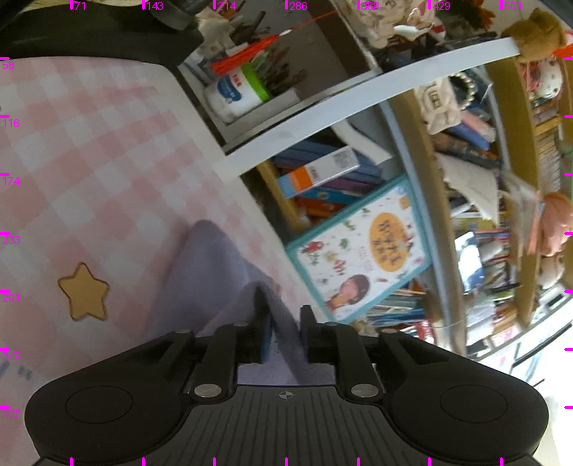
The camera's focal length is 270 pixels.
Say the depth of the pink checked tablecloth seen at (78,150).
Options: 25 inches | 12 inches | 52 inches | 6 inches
6 inches
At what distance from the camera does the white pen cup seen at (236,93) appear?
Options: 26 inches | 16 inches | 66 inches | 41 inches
16 inches
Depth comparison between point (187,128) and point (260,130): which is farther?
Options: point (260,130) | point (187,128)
point (260,130)
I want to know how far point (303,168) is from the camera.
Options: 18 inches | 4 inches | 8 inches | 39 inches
18 inches
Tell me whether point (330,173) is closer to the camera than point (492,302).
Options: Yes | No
Yes
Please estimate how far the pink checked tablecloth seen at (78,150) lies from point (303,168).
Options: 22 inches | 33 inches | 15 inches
15 inches
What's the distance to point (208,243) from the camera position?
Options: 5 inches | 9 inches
9 inches
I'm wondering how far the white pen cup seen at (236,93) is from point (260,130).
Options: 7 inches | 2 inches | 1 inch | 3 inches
3 inches
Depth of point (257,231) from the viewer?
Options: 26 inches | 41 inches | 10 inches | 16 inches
16 inches
